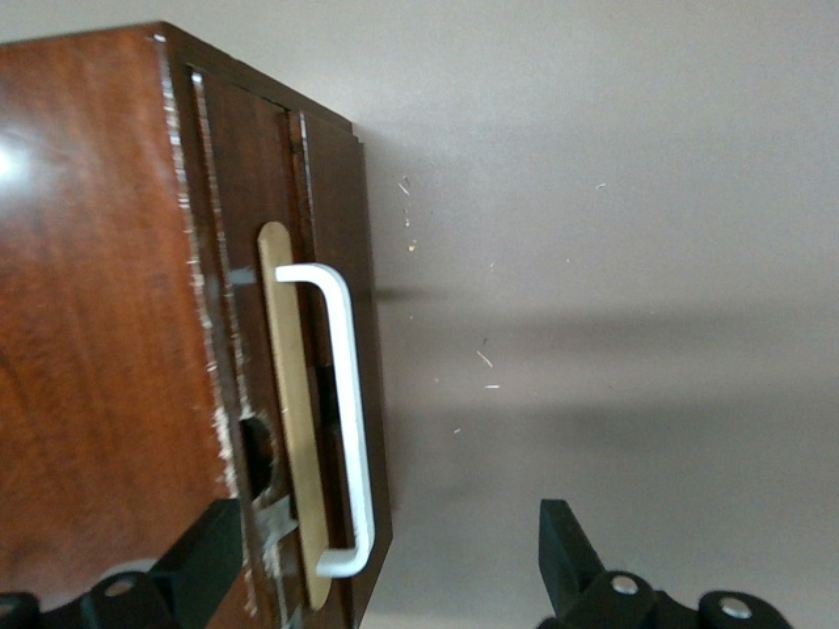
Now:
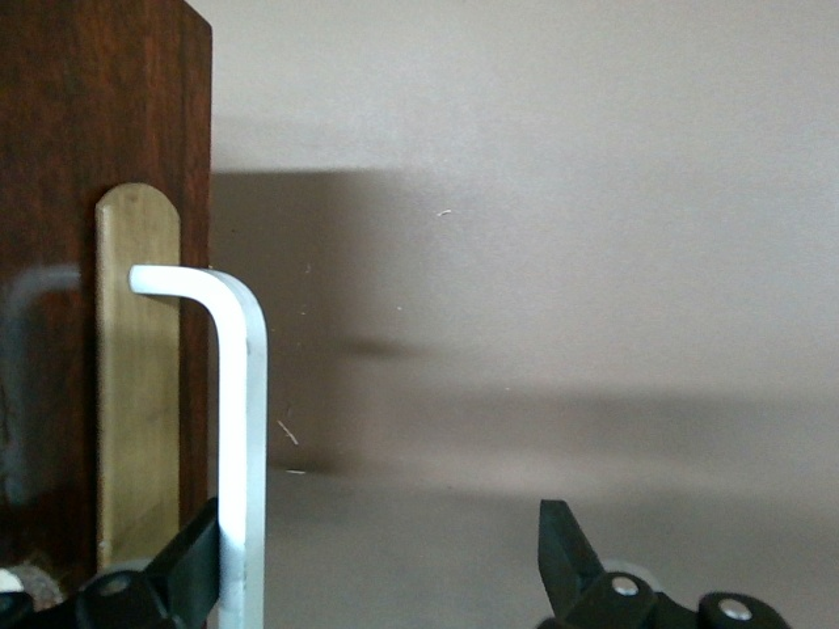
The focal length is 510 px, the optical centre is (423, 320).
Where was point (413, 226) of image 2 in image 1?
[577, 197]
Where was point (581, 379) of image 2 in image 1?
[708, 300]
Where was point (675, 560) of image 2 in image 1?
[779, 420]
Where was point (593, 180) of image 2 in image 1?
[716, 151]
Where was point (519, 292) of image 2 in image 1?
[661, 240]
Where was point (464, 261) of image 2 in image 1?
[618, 220]
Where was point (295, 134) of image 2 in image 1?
[478, 132]
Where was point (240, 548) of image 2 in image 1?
moved
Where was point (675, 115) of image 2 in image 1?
[782, 96]
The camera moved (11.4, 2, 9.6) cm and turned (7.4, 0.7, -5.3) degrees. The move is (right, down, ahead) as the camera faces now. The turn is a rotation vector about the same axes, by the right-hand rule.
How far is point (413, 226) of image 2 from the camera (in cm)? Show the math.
Same point in image 1: (577, 197)
Lens distortion: small
With the camera's turn undone = (577, 197) rotated by (-7.4, -0.7, 5.3) degrees = (575, 279)
Shift in x = 575 - 413 = 162 px
Pixels from centre = 575 - 423 = 152 px
Depth = (focal length * move right - pixels from centre * move ahead) / shift = (510 * 11.4 - 152 * 9.6) / 162 = (5814 - 1459.2) / 162 = 4354.8 / 162 = 26.9 cm
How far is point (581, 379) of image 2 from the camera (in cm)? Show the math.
Same point in image 1: (708, 300)
Lens distortion: small
With the camera's turn undone = (708, 300) rotated by (-7.4, -0.7, 5.3) degrees = (699, 392)
Shift in x = 699 - 581 = 118 px
Pixels from centre = 699 - 423 = 276 px
Depth = (focal length * move right - pixels from centre * move ahead) / shift = (510 * 11.4 - 276 * 9.6) / 118 = (5814 - 2649.6) / 118 = 3164.4 / 118 = 26.8 cm
